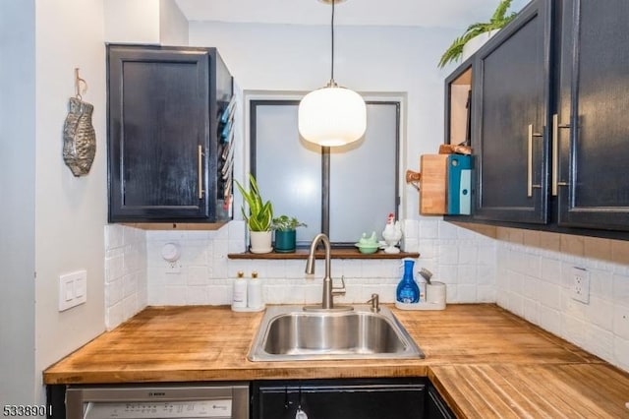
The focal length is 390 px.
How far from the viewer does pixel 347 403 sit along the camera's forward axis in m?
1.25

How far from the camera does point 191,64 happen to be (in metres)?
1.54

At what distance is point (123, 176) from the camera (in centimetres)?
154

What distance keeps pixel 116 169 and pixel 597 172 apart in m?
1.58

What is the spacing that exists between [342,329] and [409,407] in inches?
22.9

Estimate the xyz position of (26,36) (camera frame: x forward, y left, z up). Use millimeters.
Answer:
(1126, 839, 501)

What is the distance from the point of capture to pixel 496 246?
6.53 feet

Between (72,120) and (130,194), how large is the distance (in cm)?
36

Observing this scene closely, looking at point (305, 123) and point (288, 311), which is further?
point (288, 311)

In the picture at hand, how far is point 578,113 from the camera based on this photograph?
3.18 ft

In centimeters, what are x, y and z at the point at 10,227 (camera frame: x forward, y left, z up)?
(113, 89, -5)

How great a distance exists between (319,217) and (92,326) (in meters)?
1.16

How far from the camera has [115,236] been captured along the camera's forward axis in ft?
5.26

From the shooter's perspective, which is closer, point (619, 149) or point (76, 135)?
point (619, 149)

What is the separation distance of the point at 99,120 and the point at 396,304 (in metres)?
1.54

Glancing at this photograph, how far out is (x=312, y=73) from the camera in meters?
1.98

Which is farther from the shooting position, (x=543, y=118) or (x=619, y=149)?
(x=543, y=118)

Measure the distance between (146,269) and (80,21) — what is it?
1113 mm

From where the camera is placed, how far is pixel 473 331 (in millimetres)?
1559

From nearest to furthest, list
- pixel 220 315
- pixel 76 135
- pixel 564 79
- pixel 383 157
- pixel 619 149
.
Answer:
1. pixel 619 149
2. pixel 564 79
3. pixel 76 135
4. pixel 220 315
5. pixel 383 157

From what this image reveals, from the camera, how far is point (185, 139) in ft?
5.08

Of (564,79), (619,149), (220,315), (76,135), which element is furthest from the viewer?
(220,315)

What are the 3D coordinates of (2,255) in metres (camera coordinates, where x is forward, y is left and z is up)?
(1.13, 0.91, -0.13)
